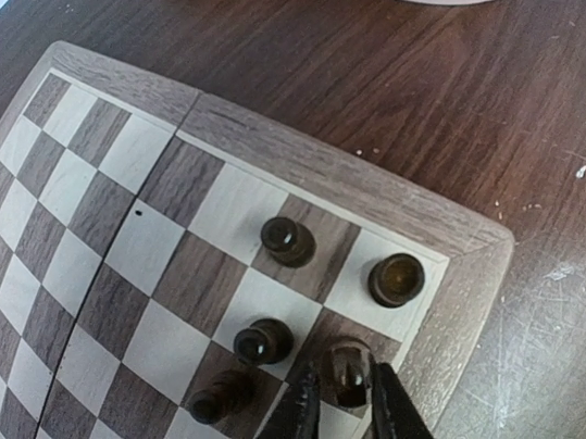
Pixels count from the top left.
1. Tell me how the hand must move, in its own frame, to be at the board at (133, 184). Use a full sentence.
The fingertips will meet the board at (133, 184) after a gripper-frame move of 91 mm left, 31 mm up and 63 mm forward.
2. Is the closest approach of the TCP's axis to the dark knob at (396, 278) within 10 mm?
No
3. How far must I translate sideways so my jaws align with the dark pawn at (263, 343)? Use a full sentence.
I need to move sideways to line up with the dark pawn at (263, 343), and the move is 23 mm left.
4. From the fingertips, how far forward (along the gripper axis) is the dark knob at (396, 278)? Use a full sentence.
Along the tool axis, the dark knob at (396, 278) sits beyond the tool tip by 13 mm.
